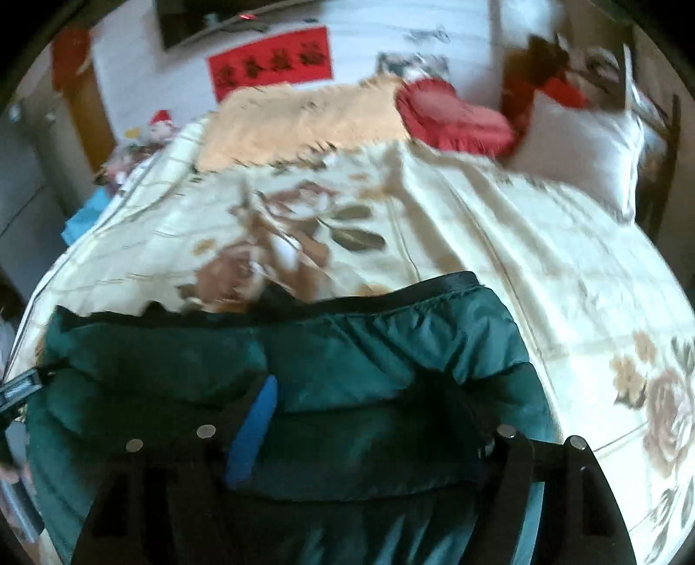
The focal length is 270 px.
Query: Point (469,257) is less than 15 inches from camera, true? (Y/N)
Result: Y
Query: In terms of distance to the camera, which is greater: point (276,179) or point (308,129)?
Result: point (308,129)
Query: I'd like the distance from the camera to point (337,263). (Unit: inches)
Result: 10.3
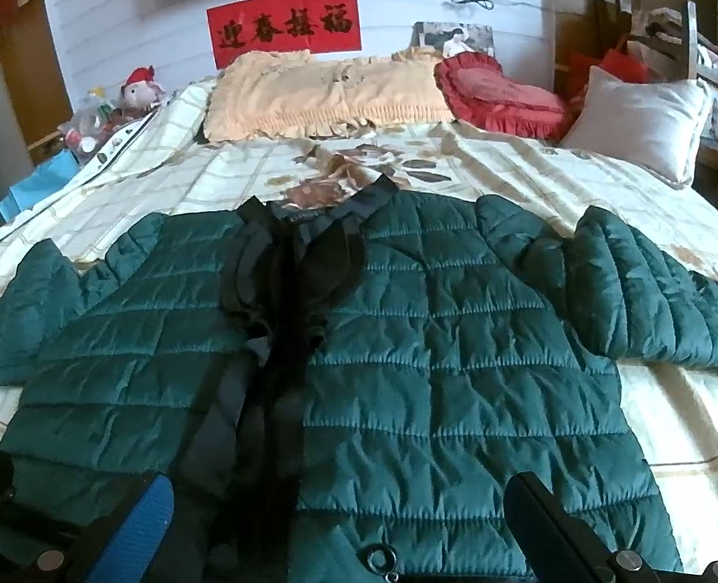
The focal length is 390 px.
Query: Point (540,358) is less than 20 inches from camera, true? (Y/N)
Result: Y
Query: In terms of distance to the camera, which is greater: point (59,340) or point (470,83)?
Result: point (470,83)
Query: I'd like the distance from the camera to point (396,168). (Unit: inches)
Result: 21.8
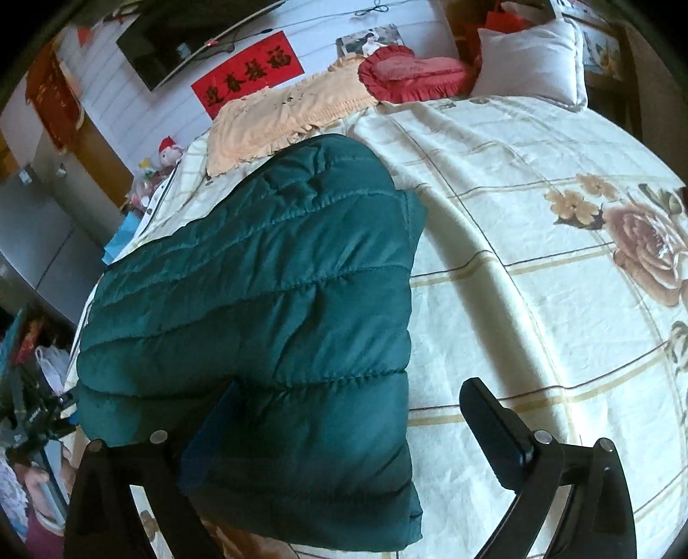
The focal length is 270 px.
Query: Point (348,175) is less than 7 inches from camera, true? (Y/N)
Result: Y
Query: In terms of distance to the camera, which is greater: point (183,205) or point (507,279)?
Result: point (183,205)
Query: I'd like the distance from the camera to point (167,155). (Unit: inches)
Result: 35.8
